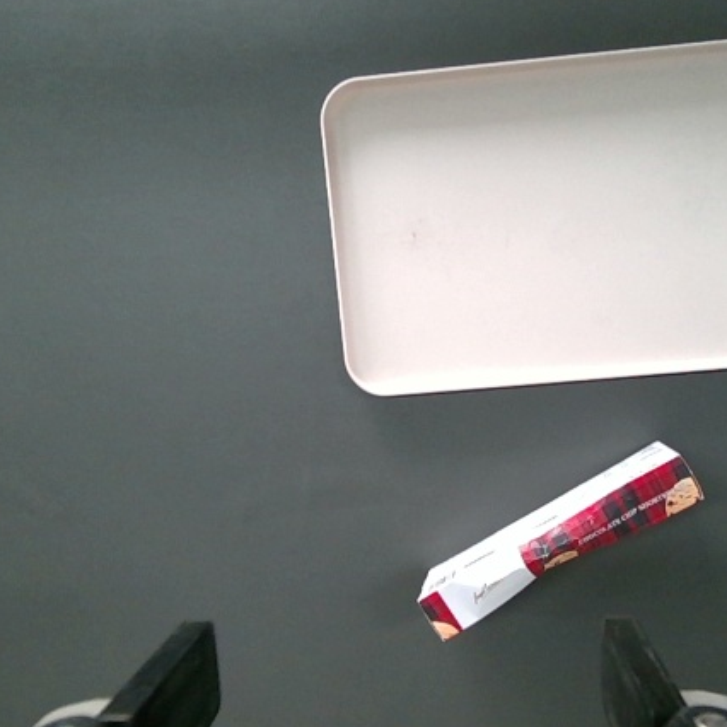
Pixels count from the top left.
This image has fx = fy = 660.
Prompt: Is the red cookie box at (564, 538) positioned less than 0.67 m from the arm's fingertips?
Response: yes

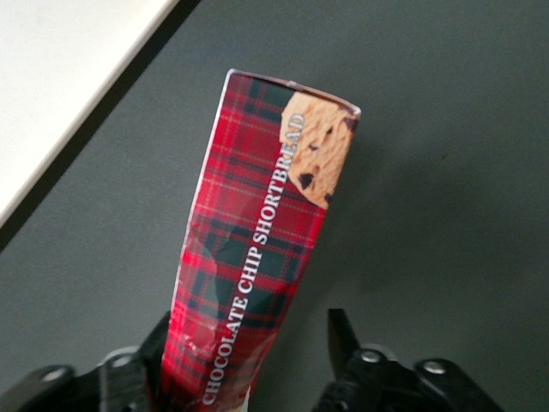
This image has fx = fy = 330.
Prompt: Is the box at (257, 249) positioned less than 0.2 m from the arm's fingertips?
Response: yes

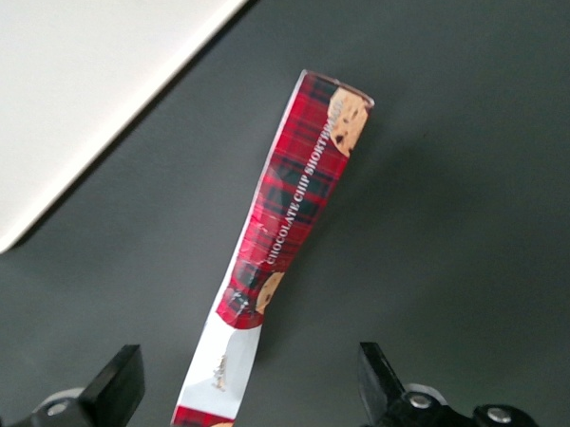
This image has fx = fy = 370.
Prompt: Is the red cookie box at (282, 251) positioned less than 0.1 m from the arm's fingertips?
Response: yes

